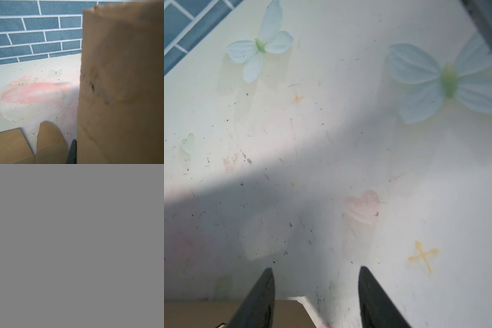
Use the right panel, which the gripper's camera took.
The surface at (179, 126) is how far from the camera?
About 30.8 centimetres.
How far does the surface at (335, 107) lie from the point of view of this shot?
Somewhere near 22.2 centimetres.
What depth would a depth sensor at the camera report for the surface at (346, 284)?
That's 19.3 centimetres.
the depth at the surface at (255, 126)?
I'd estimate 25.5 centimetres.
